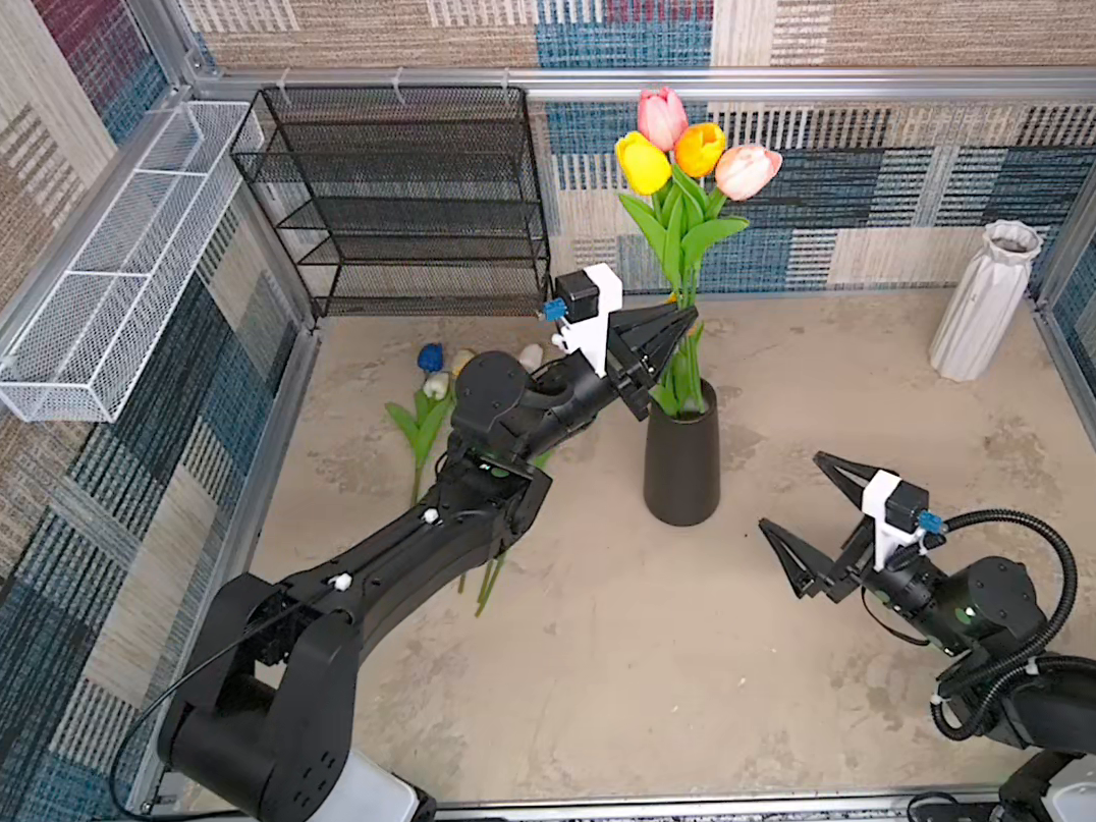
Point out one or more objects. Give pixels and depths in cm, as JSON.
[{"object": "black tapered vase", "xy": [681, 459], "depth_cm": 91.3}, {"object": "black wire shelf rack", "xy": [383, 201], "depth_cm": 112.6}, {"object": "white ribbed vase", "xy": [973, 326], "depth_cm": 105.0}]
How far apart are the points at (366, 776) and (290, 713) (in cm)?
16.5
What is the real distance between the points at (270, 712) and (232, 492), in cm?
68.6
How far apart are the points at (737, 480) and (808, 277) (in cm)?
41.7
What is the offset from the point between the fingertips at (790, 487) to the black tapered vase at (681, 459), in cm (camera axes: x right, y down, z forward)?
-10.0, -0.9, 15.9
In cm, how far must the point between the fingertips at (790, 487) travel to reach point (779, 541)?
5.6
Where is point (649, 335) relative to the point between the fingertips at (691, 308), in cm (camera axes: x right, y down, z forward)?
-3.8, 2.7, -3.7
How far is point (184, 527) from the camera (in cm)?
93.2
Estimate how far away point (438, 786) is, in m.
0.789
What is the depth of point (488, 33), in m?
0.936
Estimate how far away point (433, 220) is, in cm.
115.8
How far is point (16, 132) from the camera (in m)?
0.702
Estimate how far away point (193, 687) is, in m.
0.453
